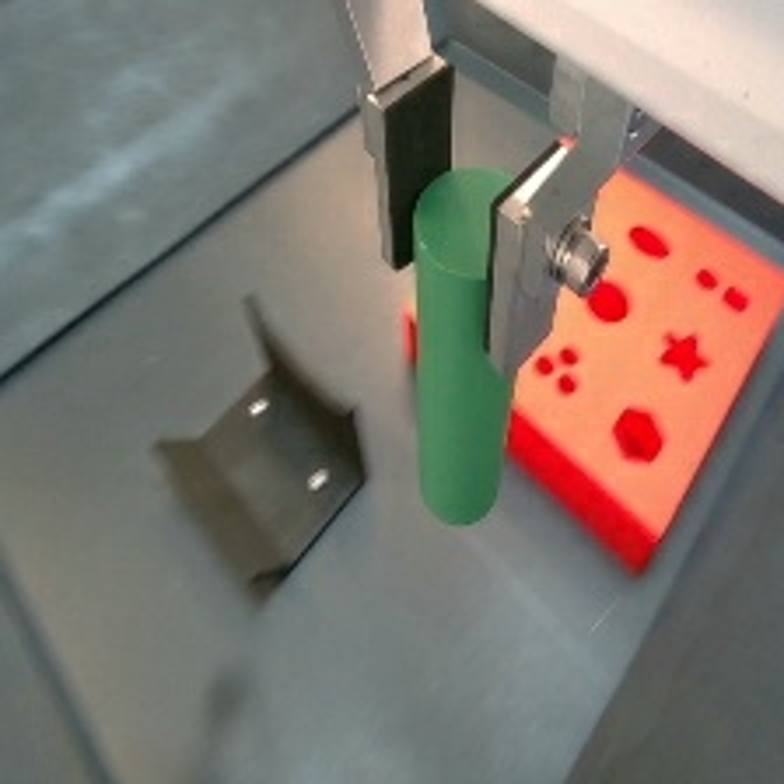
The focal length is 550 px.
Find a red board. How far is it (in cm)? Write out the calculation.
Position in the image: (631, 386)
Opposite edges: (562, 498), (708, 223)
Size in the image = sqrt((708 - 562)**2 + (498 - 223)**2) = 311 px
True size ~ 23.6 cm
Distance from the camera = focal length * true size / size in the image = 550 * 23.6 / 311 = 41.7 cm
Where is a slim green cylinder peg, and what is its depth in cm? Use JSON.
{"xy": [463, 400], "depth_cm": 16.7}
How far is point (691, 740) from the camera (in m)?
0.296
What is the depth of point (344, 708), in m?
0.356
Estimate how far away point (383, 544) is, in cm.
40.6
